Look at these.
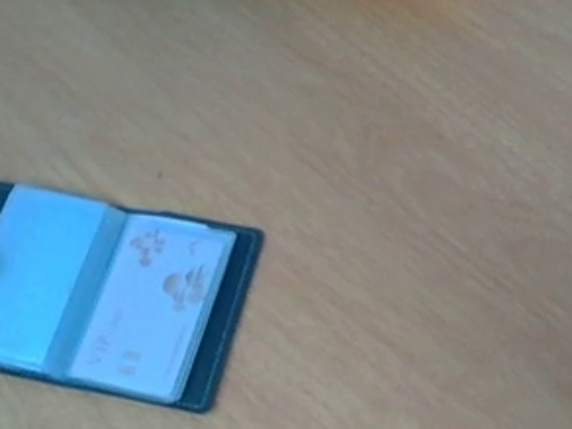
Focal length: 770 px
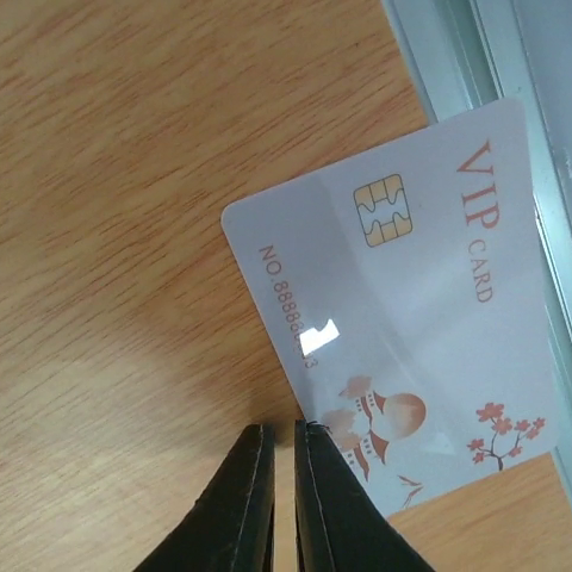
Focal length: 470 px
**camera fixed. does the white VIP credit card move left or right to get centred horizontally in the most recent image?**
left

